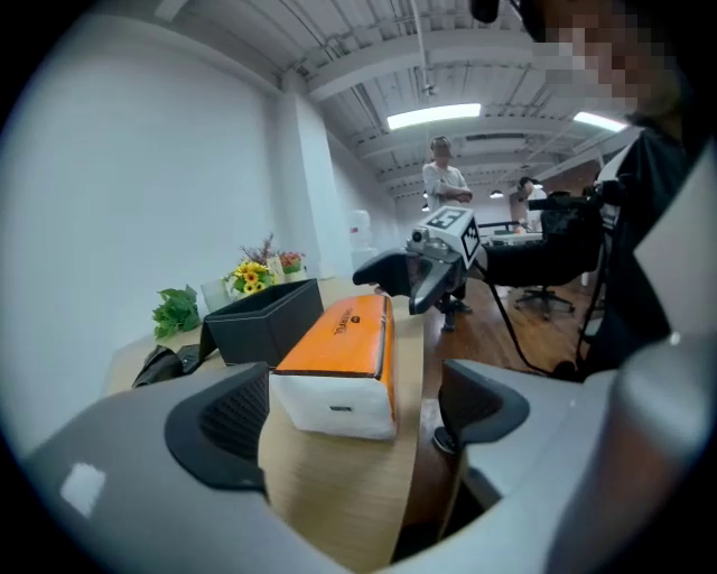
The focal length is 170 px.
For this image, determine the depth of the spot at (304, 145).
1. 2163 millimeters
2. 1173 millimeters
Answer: 2
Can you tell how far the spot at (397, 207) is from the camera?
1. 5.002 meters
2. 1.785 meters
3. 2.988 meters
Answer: 1
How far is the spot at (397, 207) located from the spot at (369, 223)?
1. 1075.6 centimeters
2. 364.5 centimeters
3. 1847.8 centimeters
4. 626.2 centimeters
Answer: 2
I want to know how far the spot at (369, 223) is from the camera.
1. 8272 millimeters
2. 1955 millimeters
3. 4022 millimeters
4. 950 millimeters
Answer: 2
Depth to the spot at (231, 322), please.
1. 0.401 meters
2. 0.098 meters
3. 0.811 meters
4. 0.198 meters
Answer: 4
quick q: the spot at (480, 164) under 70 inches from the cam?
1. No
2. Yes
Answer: 1
